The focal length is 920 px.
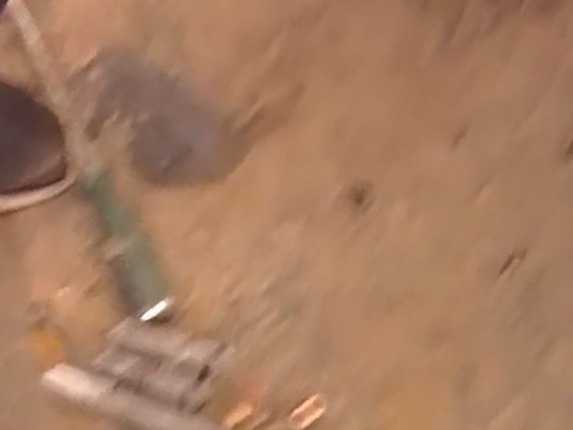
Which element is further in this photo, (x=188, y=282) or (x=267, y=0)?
(x=267, y=0)

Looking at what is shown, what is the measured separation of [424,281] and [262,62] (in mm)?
204

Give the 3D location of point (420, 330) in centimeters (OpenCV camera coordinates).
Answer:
(8.9, 7.6, 60.5)

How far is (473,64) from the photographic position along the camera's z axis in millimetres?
664

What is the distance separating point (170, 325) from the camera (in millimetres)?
607

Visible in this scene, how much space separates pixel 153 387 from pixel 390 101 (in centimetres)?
25.9

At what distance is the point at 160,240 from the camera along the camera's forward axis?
2.099 ft

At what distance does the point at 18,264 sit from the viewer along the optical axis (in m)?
0.624

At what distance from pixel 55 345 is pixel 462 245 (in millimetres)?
283

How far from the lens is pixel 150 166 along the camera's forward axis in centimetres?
66.7

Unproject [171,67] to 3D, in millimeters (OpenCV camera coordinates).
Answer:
(-84, -108, 688)

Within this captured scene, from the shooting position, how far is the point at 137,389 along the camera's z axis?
589mm

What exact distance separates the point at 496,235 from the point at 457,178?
4.8 cm

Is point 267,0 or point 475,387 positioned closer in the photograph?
point 475,387

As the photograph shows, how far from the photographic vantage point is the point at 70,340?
0.618 m

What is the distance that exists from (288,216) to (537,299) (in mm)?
177

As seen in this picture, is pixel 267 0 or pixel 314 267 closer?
pixel 314 267

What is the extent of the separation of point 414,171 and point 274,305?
137 millimetres

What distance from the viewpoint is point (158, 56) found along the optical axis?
69.1 cm

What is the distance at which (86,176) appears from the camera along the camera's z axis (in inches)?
25.55

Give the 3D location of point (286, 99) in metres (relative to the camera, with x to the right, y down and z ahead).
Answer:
(0.000, -0.082, 0.666)
